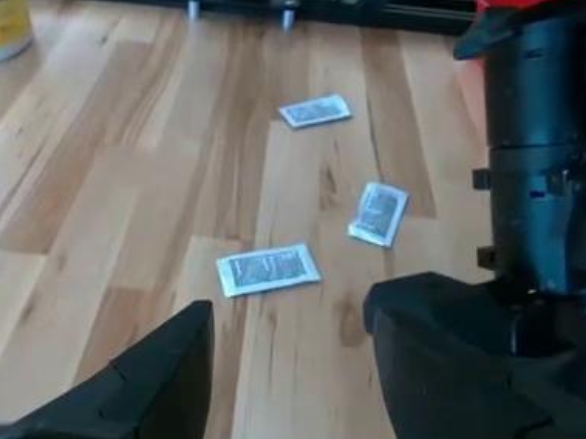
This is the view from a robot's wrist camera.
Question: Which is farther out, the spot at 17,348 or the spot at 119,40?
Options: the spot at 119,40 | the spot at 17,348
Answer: the spot at 119,40

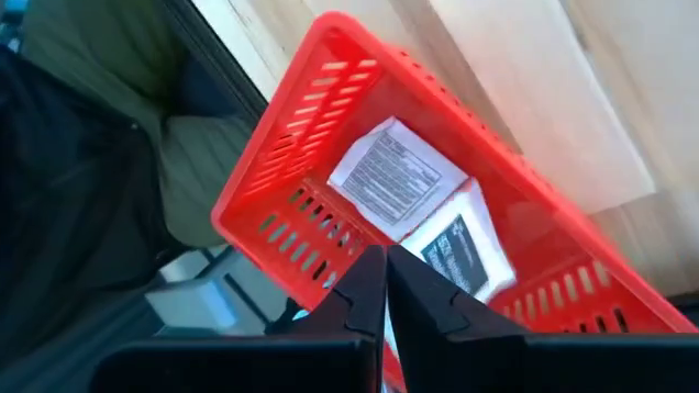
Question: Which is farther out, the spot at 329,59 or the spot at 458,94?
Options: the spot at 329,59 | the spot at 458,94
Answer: the spot at 458,94

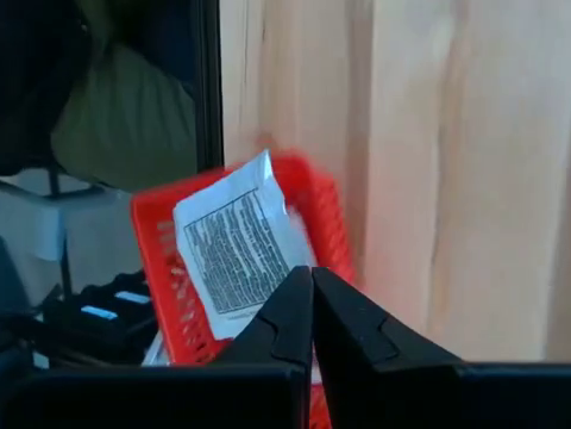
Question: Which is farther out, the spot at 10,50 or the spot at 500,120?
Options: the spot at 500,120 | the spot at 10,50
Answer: the spot at 10,50

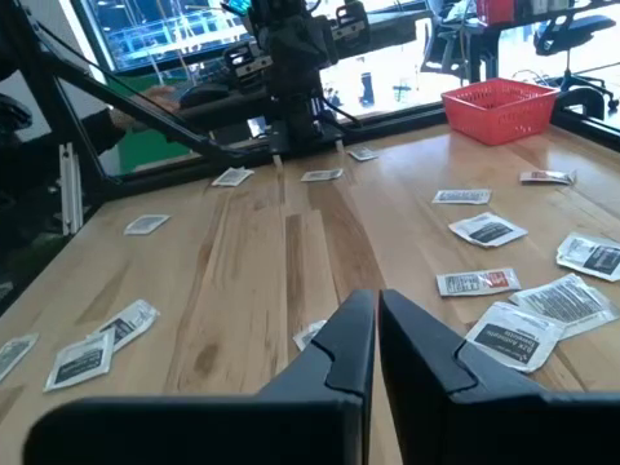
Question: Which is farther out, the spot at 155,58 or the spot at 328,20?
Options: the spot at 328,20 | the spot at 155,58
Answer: the spot at 155,58

